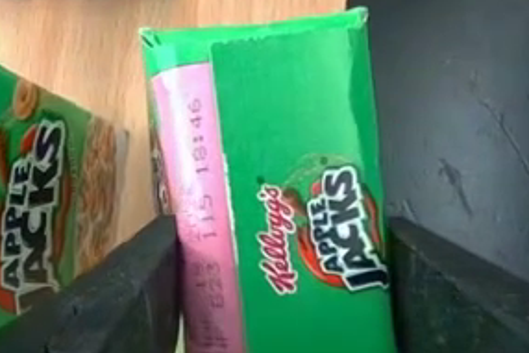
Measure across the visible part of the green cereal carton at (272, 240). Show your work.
Physical size ≈ 3.2 cm
Edge pixels: (182, 250), (383, 229)
Size in the image = √((383 − 182)² + (250 − 229)²) = 202 px
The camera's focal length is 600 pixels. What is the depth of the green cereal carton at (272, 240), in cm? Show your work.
Distance = focal length × physical size ÷ size in the image = 600 × 3.2 ÷ 202 = 9.5 cm
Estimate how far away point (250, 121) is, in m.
0.10
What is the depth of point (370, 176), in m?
0.10
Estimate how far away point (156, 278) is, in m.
0.08
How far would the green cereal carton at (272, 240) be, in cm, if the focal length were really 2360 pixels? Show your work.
Distance = focal length × physical size ÷ size in the image = 2360 × 3.2 ÷ 202 = 37.4 cm
